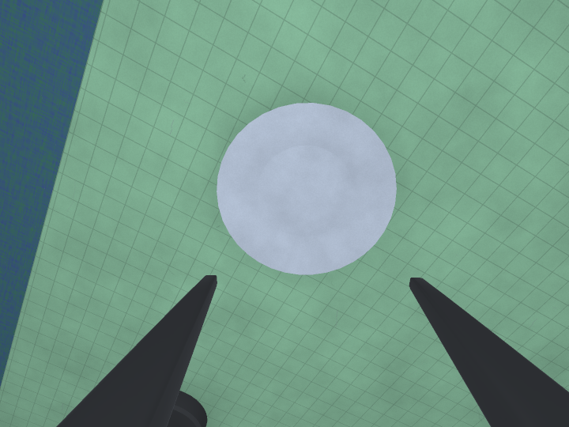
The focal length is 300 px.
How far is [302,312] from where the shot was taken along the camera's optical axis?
296mm

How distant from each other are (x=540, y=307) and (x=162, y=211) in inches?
14.01

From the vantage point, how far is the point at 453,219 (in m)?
0.254

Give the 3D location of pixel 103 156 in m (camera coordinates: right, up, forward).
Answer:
(-0.150, 0.047, 0.251)

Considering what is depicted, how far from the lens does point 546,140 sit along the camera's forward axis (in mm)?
228

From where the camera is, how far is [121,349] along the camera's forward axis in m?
0.325

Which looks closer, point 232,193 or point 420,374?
point 232,193

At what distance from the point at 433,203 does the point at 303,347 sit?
189 millimetres

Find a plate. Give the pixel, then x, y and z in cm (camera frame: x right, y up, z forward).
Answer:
[307, 188], at (1.8, 2.0, 24.7)

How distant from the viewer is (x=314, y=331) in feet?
0.996

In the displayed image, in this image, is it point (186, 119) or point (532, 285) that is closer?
point (186, 119)

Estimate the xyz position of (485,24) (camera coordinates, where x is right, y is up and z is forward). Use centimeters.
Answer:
(13.6, 12.8, 20.4)

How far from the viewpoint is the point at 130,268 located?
0.288 meters

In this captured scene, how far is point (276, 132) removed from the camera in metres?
0.225

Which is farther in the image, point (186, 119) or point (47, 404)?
point (47, 404)

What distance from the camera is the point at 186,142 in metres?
0.243

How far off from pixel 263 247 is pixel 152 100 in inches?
5.70

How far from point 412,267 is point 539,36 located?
0.190 m
